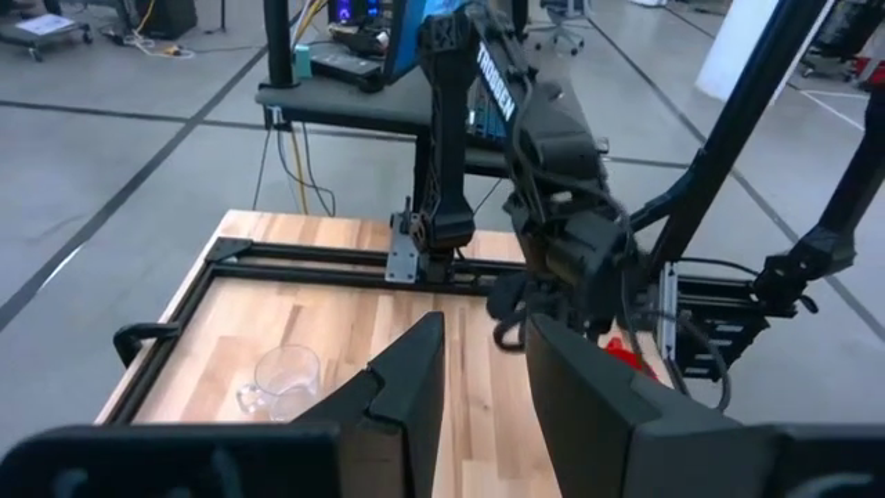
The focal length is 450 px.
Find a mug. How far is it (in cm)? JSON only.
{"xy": [281, 393], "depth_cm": 59.5}
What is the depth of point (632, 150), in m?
2.99
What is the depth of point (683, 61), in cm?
474.1
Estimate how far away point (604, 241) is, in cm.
36.7
